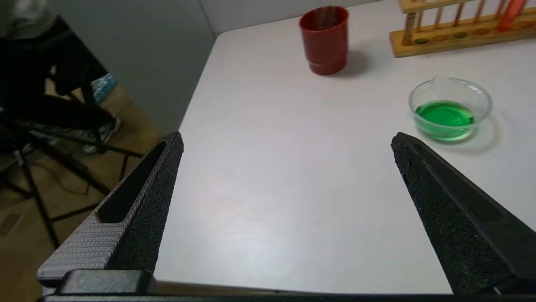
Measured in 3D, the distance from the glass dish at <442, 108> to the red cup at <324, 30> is 20.8 cm.
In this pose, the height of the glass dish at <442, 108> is 3.6 cm.
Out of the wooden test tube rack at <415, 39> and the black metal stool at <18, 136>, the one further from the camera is the black metal stool.
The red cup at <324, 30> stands 8.8 cm high.
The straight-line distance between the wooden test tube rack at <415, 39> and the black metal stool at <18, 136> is 138.9 cm.
